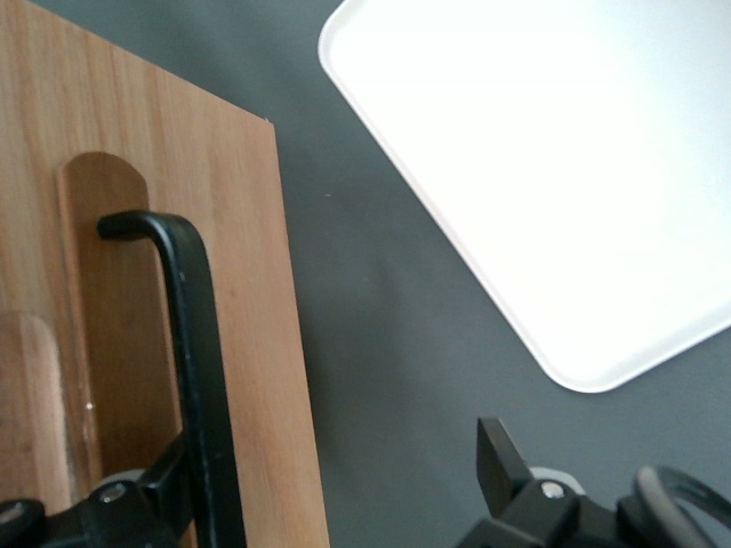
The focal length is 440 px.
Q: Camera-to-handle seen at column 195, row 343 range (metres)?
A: 0.121
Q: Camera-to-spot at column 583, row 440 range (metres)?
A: 0.324
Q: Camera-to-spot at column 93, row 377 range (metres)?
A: 0.128
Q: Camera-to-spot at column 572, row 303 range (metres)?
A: 0.321
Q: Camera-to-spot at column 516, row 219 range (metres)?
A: 0.334
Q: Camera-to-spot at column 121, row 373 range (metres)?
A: 0.136
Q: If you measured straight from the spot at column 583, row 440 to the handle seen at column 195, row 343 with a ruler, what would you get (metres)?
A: 0.307
